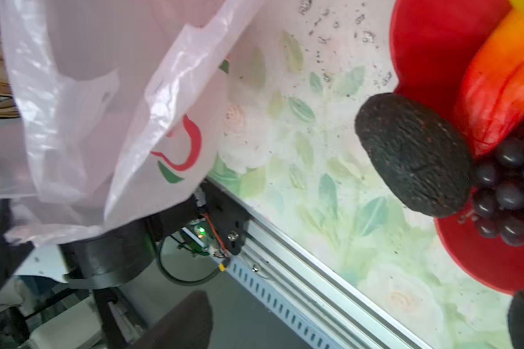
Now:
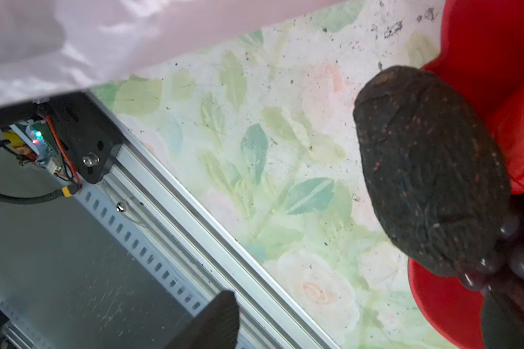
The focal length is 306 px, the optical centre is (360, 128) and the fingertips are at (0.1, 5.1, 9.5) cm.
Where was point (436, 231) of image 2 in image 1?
[413, 179]
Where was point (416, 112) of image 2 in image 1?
[378, 114]
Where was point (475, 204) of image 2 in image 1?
[434, 156]
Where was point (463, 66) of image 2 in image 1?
[418, 83]
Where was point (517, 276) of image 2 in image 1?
[507, 208]
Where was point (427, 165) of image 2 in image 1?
[393, 140]
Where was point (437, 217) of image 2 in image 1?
[410, 170]
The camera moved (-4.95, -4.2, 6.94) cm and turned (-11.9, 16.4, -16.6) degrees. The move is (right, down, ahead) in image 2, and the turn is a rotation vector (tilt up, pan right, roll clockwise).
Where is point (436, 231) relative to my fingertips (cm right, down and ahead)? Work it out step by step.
Match in image 1: (413, 179)
Lens distortion: small
With the camera's turn undone = (413, 179) rotated by (11.9, -16.4, 16.6) degrees = (318, 115)
Shift in x = 318 − 436 = -118 px
Pixels from centre = 318 − 360 = -42 px
Depth = (focal length × move right − pixels from centre × move ahead) / shift = (306 × (-4.95) − (-42) × 6.94) / (-118) = (-1514.7 − (-291.48)) / (-118) = -1223.22 / (-118) = 10.4 cm
Right of the camera ≈ 2.5 cm
Down from the camera ≈ 3.2 cm
From the fingertips = (right, down, depth) − fingertips = (2.5, 3.2, 10.4) − (0.1, 5.1, 9.5) = (2.4, -1.9, 0.9) cm
Between the fingers? no
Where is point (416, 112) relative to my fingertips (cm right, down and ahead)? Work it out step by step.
Match in image 1: (378, 114)
Lens distortion: small
With the camera's turn undone = (378, 114) rotated by (11.9, -16.4, 16.6) degrees = (302, 41)
Shift in x = 302 − 416 = -114 px
Pixels from centre = 302 − 360 = -58 px
Depth = (focal length × move right − pixels from centre × move ahead) / shift = (306 × (-4.95) − (-58) × 6.94) / (-114) = (-1514.7 − (-402.52)) / (-114) = -1112.18 / (-114) = 9.8 cm
Right of the camera = (x − centre x) × depth / focal length = (416 − 360) × 9.8 / 306 = 1.8 cm
Down from the camera = (y − centre y) × depth / focal length = (112 − 128) × 9.8 / 306 = -0.5 cm
From the fingertips = (right, down, depth) − fingertips = (1.8, -0.5, 9.8) − (0.1, 5.1, 9.5) = (1.7, -5.6, 0.3) cm
Between the fingers? no
